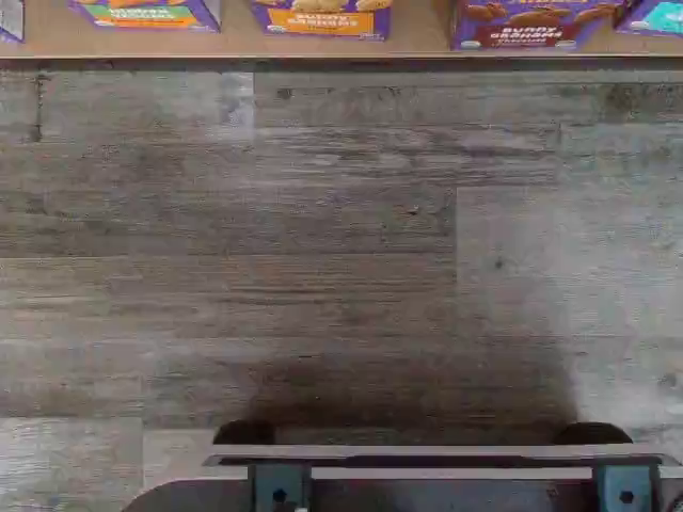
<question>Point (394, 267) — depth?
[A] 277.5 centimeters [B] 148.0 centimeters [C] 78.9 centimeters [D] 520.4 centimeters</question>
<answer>[C]</answer>
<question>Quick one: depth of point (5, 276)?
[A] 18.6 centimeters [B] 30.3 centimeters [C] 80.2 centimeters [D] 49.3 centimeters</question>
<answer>[C]</answer>
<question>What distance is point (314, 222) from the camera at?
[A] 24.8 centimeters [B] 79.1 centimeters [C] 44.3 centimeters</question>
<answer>[B]</answer>
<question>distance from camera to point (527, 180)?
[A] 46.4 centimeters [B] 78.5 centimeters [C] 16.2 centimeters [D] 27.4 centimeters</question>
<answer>[B]</answer>
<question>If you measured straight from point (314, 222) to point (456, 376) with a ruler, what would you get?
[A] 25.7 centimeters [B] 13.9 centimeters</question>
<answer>[A]</answer>
